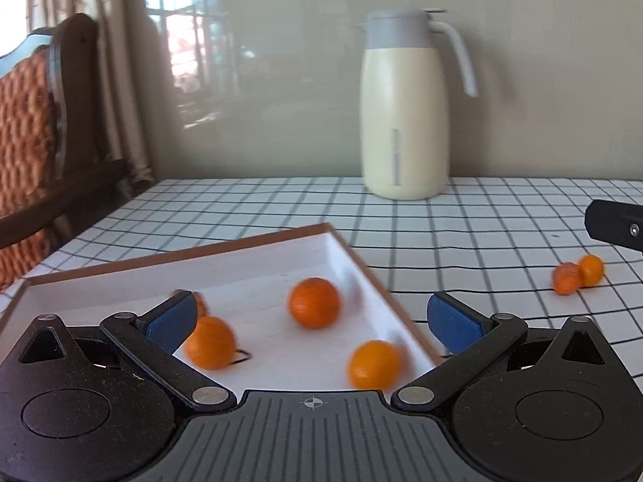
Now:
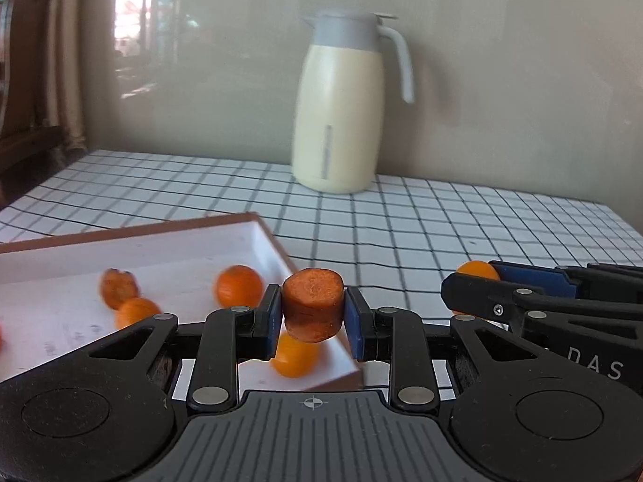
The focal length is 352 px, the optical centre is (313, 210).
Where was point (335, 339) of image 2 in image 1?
[416, 343]
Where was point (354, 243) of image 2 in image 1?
[434, 248]
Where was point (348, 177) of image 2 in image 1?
[421, 180]
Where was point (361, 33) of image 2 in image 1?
[413, 30]
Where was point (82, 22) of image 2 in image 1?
[134, 57]
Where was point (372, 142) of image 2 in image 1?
[441, 143]
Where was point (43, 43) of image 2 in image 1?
[97, 81]
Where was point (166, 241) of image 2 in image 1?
[236, 259]
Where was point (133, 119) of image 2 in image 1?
[198, 147]
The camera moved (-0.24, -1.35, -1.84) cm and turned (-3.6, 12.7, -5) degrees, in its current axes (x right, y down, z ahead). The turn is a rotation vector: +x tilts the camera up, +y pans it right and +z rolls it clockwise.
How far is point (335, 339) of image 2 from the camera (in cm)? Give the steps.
In image 1: (416, 343)
Lens distortion: too large to triangulate
Estimated depth ≈ 22.7 cm
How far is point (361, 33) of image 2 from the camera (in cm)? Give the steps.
In image 1: (413, 30)
Lens distortion: too large to triangulate
Estimated depth ≈ 44.1 cm
